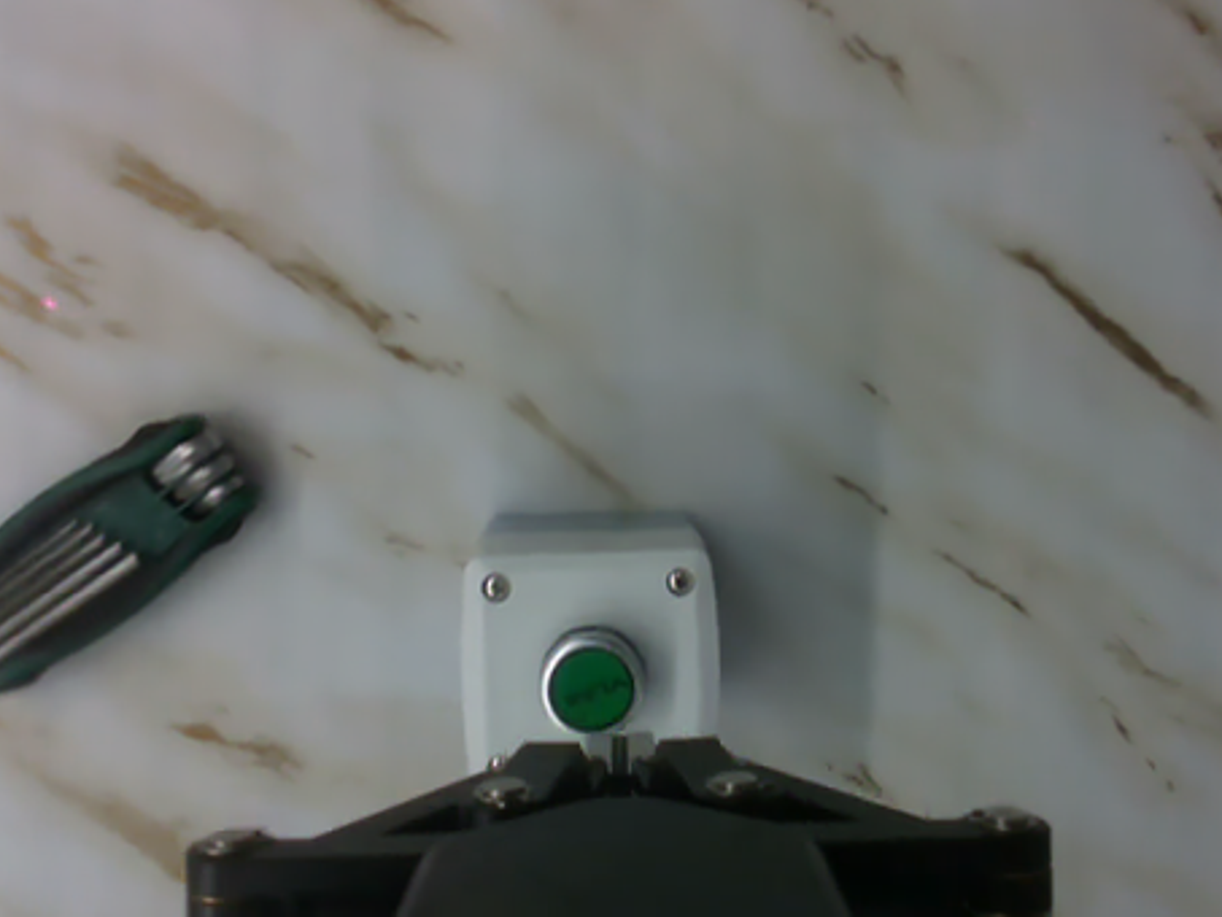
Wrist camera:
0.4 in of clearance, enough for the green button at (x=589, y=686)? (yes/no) No
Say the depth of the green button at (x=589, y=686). 12.9 in, roughly.
